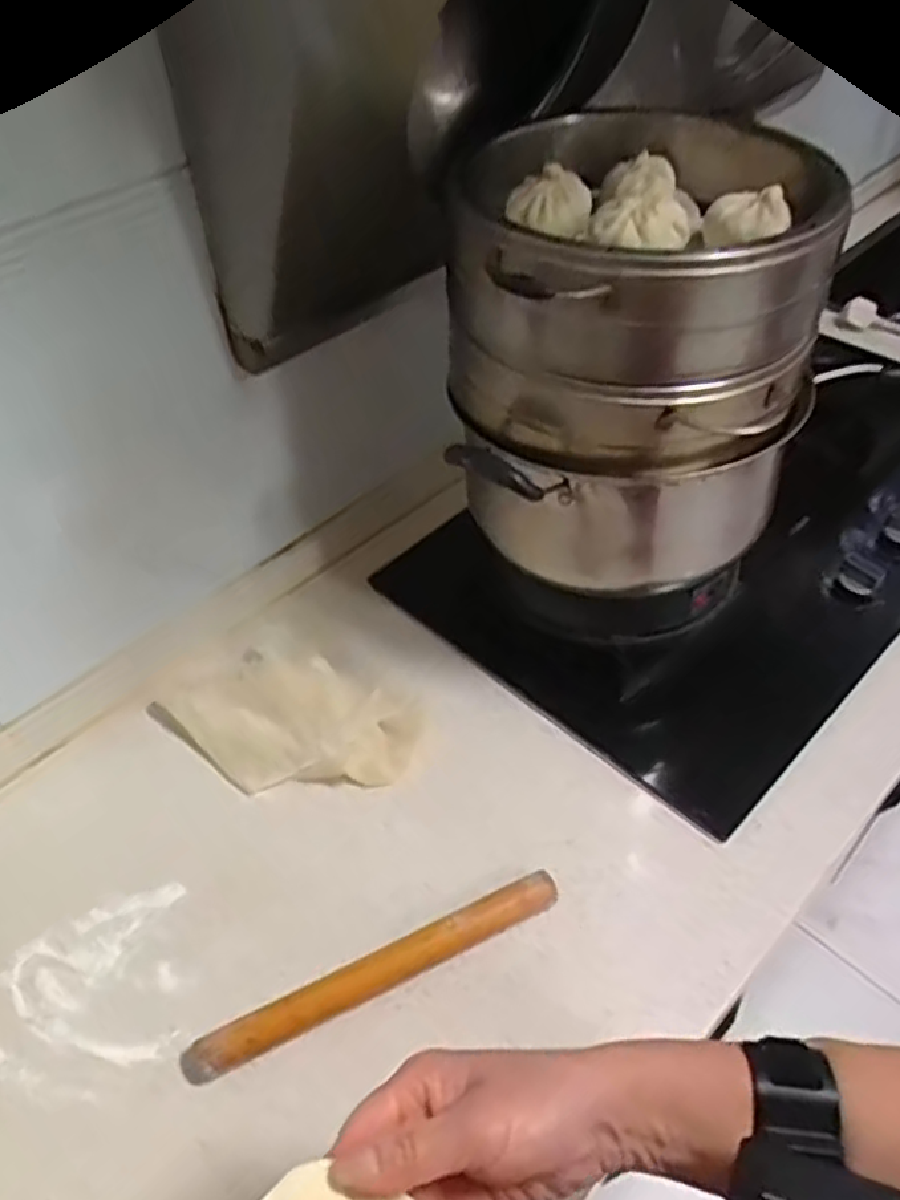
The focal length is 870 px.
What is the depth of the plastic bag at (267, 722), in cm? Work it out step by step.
Edge pixels: (159, 724), (418, 709)
Actual size ≈ 23.7 cm
Size in pixels = sqrt((418 - 159)^2 + (724 - 709)^2) = 259 px
Distance = focal length * actual size / size in pixels = 870 * 23.7 / 259 = 79.6 cm
